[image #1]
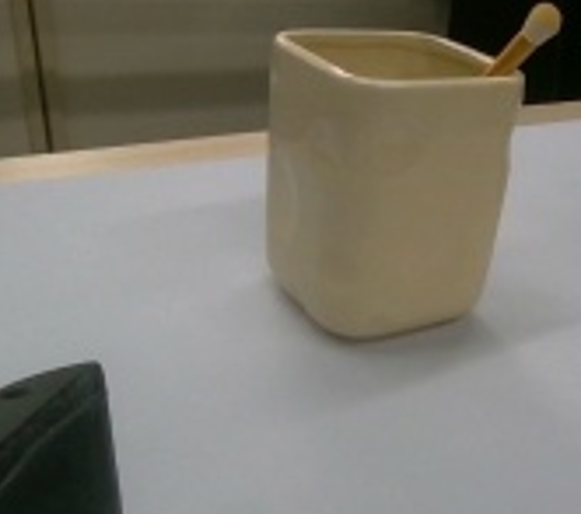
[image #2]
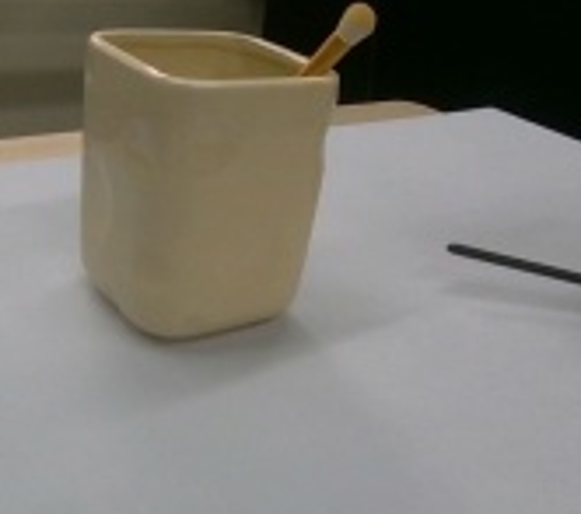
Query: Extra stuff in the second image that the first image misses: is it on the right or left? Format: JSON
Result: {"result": "right"}
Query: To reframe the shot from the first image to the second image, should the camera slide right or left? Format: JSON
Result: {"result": "right"}
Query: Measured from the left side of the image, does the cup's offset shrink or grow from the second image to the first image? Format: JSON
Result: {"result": "grow"}
